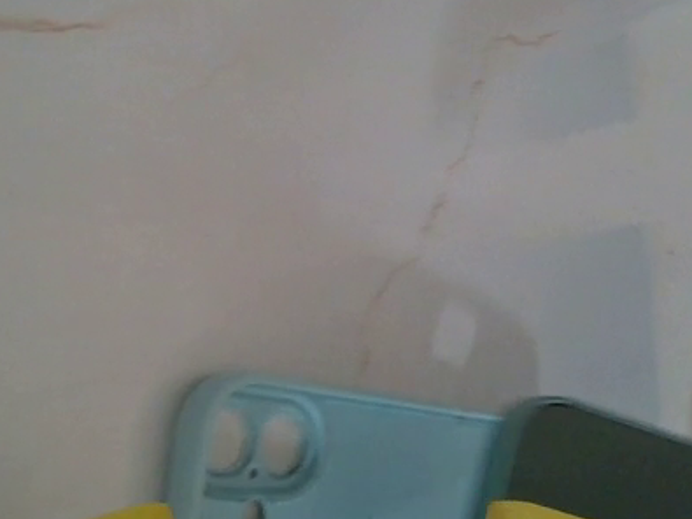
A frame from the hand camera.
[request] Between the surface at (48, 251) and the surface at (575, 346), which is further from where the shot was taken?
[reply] surface at (575, 346)
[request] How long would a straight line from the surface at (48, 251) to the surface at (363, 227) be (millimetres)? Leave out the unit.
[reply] 94
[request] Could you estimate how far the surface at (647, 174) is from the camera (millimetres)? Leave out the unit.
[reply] 386
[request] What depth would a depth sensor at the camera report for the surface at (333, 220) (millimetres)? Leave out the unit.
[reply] 189
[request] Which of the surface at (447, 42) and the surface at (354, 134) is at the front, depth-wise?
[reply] surface at (354, 134)
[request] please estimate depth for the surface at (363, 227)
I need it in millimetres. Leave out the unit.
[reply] 198
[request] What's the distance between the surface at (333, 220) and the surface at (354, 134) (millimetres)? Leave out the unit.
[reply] 28
